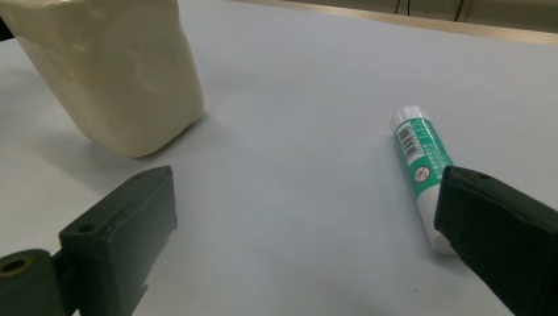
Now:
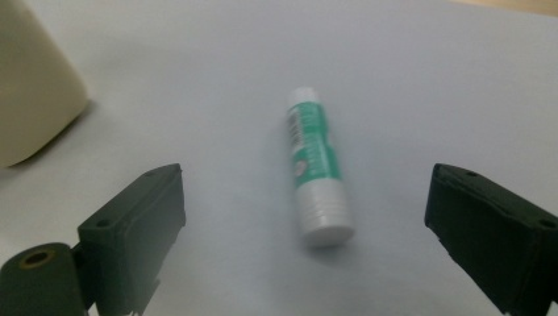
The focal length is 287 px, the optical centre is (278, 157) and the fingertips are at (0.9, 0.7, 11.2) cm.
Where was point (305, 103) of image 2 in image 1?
[416, 119]
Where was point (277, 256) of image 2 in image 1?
[399, 259]
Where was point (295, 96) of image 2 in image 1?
[404, 113]
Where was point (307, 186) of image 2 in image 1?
[431, 190]
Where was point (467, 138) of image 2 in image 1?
out of view
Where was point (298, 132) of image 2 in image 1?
[413, 143]
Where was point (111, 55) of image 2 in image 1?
[218, 78]
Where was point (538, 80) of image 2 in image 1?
out of view
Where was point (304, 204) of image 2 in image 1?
[429, 209]
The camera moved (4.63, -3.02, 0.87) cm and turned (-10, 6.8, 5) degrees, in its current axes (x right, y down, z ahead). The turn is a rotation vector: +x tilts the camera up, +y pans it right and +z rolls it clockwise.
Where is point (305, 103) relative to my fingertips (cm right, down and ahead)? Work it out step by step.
Match in image 1: (416, 119)
Lens distortion: small
Corrected for the turn = (416, 119) rotated by (10, -6.8, -5) degrees = (375, 59)
Disparity in x = 375 − 305 = 70 px
Pixels from centre = 375 − 278 = 97 px
Depth = (focal length × move right − pixels from centre × move ahead) / disparity = (287 × 4.63 − 97 × 0.87) / 70 = (1328.81 − 84.39) / 70 = 1244.42 / 70 = 17.8 cm
Right of the camera = (x − centre x) × depth / focal length = (305 − 278) × 17.8 / 287 = 1.7 cm
Down from the camera = (y − centre y) × depth / focal length = (103 − 157) × 17.8 / 287 = -3.3 cm
From the fingertips = (right, down, depth) − fingertips = (1.7, -3.3, 17.8) − (0.9, 0.7, 11.2) = (0.8, -4.0, 6.6) cm
Between the fingers? no
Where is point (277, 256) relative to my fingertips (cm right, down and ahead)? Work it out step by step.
Match in image 1: (399, 259)
Lens distortion: small
Corrected for the turn = (399, 259) rotated by (10, -6.8, -5) degrees = (362, 194)
Disparity in x = 362 − 277 = 85 px
Pixels from centre = 362 − 278 = 84 px
Depth = (focal length × move right − pixels from centre × move ahead) / disparity = (287 × 4.63 − 84 × 0.87) / 85 = (1328.81 − 73.08) / 85 = 1255.73 / 85 = 14.8 cm
Right of the camera = (x − centre x) × depth / focal length = (277 − 278) × 14.8 / 287 = -0.1 cm
Down from the camera = (y − centre y) × depth / focal length = (256 − 157) × 14.8 / 287 = 5.1 cm
From the fingertips = (right, down, depth) − fingertips = (-0.1, 5.1, 14.8) − (0.9, 0.7, 11.2) = (-1.0, 4.4, 3.6) cm
Between the fingers? no
